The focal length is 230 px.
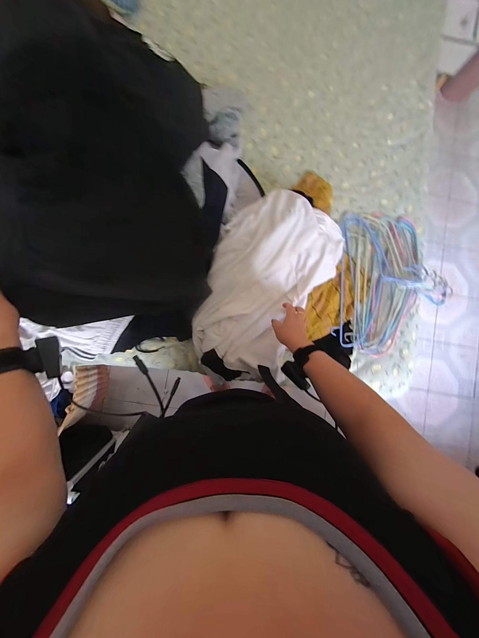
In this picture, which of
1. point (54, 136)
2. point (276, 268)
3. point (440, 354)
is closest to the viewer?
point (54, 136)

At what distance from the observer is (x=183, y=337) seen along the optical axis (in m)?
0.677

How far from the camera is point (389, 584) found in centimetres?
12.6

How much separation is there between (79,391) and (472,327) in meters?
2.049

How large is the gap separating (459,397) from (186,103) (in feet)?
6.138

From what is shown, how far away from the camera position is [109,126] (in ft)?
1.200

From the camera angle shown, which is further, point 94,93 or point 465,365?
point 465,365

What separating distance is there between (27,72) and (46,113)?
0.043 metres

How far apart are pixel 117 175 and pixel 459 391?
1.895 meters

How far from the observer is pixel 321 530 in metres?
0.153

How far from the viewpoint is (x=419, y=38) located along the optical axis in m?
0.821

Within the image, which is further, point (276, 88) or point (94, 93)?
point (276, 88)

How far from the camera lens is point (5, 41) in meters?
0.292

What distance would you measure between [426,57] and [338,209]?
0.662 m

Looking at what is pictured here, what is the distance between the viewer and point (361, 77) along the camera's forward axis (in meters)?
0.830

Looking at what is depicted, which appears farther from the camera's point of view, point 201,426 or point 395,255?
point 395,255

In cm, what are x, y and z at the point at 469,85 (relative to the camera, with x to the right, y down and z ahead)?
(133.7, -135.6, 132.7)

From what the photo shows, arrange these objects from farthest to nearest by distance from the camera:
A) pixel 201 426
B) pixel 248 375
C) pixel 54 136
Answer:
pixel 248 375, pixel 201 426, pixel 54 136

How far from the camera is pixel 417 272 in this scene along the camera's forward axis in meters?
0.730

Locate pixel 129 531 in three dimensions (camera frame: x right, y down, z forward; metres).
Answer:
(-0.076, 0.147, 0.157)

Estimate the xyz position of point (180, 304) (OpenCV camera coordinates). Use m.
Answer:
(-0.158, -0.040, 0.614)

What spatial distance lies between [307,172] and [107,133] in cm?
60.9

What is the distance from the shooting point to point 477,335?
1.342 metres
